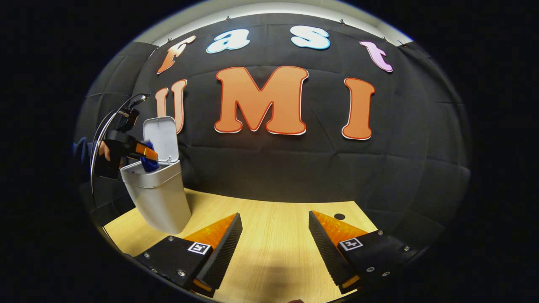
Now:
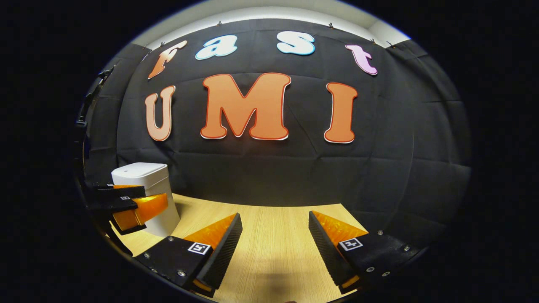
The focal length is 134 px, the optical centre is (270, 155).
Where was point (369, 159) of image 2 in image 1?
[384, 157]
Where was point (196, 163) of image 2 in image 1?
[210, 158]
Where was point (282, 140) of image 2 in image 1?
[299, 135]
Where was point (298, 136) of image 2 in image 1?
[315, 131]
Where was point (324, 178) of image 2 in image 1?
[340, 175]
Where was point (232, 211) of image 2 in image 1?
[243, 207]
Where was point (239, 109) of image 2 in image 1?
[255, 102]
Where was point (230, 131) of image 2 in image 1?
[246, 125]
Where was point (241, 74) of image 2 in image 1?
[256, 67]
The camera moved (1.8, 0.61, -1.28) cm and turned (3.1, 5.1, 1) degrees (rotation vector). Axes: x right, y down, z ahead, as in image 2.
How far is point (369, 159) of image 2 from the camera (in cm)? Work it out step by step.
Match in image 1: (384, 157)
Lens distortion: too large to triangulate
Depth by eye ≈ 53.7 cm
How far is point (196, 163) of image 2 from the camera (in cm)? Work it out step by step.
Match in image 1: (210, 158)
Lens distortion: too large to triangulate
Depth by eye ≈ 54.1 cm
